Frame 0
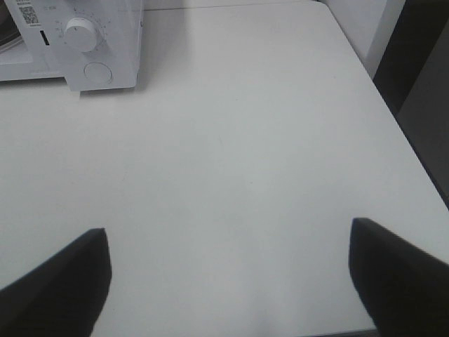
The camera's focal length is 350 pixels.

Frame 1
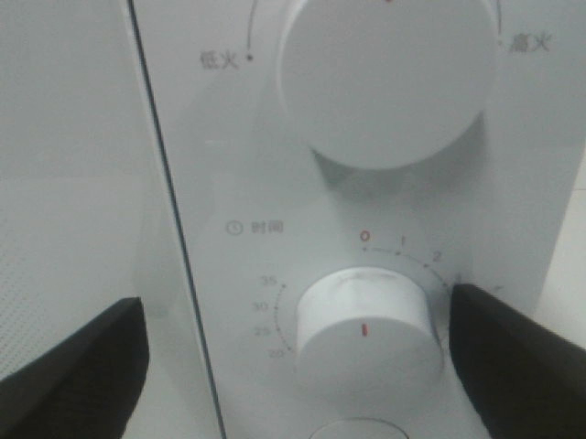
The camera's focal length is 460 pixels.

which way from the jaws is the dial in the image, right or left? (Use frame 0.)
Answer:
left
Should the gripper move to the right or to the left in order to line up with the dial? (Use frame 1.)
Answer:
right
